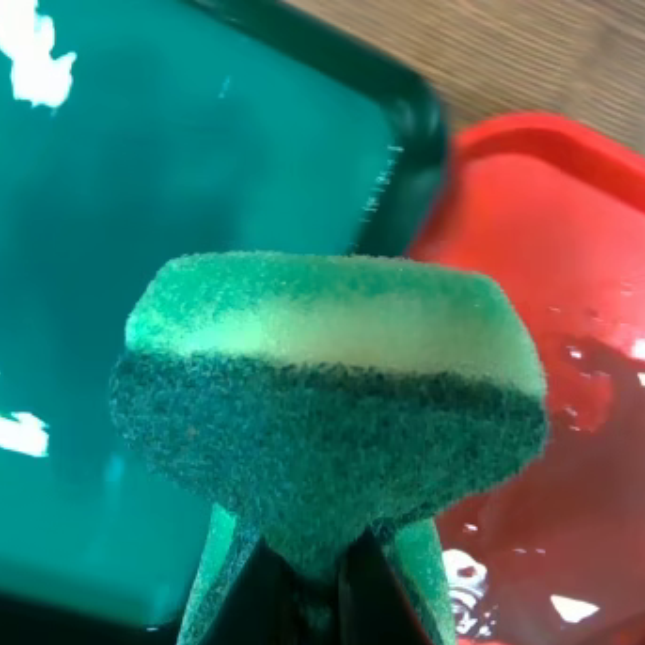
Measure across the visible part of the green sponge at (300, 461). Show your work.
True span: about 4.8 cm
Edge pixels: (141, 455), (516, 470)
Span in the image = sqrt((516 - 141)^2 + (470 - 455)^2) = 375 px
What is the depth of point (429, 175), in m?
0.197
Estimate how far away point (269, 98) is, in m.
0.211
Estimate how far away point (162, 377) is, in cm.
7.3
